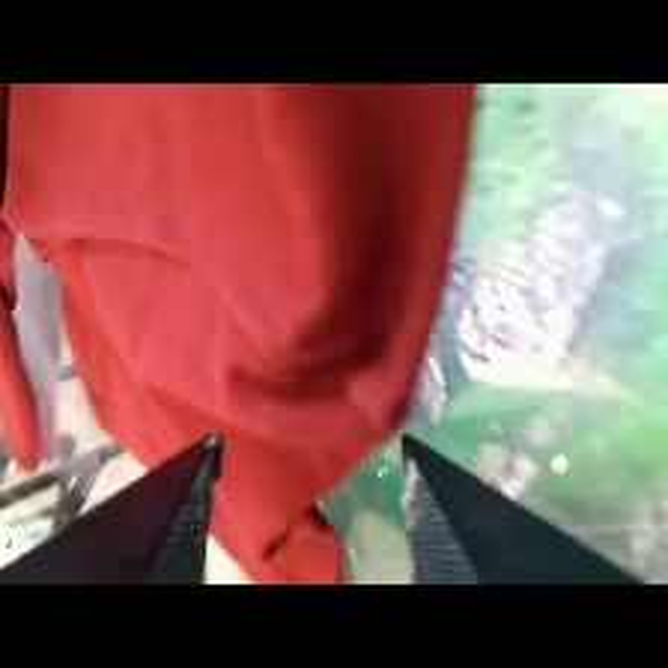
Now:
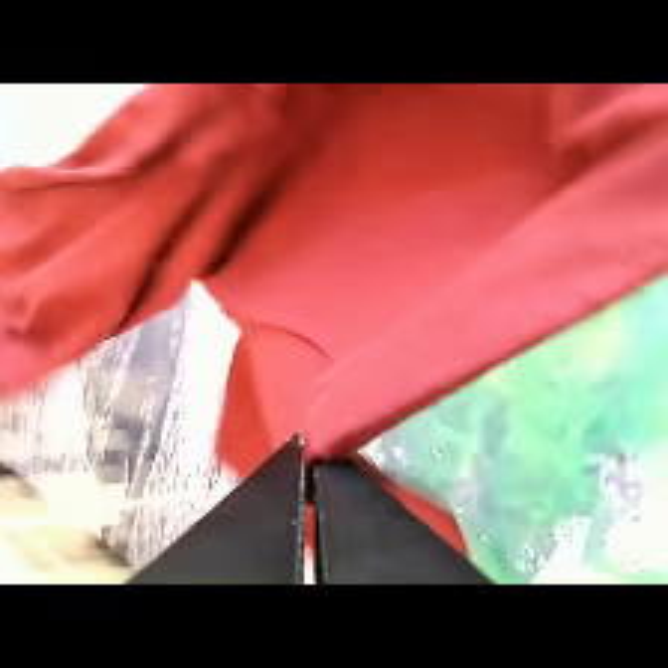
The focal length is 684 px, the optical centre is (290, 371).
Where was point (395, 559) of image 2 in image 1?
on the gripper
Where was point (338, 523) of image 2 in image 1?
on the gripper
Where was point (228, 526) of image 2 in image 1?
on the gripper
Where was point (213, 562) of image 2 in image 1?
on the gripper
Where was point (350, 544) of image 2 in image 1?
on the gripper
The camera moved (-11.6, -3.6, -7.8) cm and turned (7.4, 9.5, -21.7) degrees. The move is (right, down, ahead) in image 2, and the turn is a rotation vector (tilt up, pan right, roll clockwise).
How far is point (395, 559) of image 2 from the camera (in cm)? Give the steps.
Match in image 1: it moves with the camera, so can't triangulate
Estimated depth ≈ 10.5 cm
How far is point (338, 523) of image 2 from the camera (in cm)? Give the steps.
Match in image 1: it moves with the camera, so can't triangulate
Estimated depth ≈ 11.9 cm
